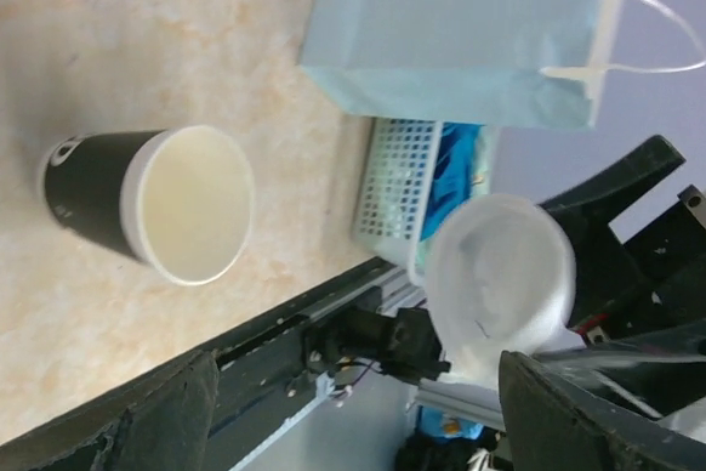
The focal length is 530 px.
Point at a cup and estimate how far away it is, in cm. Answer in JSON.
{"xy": [137, 197], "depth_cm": 25.5}
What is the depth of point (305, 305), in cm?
62.1
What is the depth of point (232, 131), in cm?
45.4
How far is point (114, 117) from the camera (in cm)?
35.2
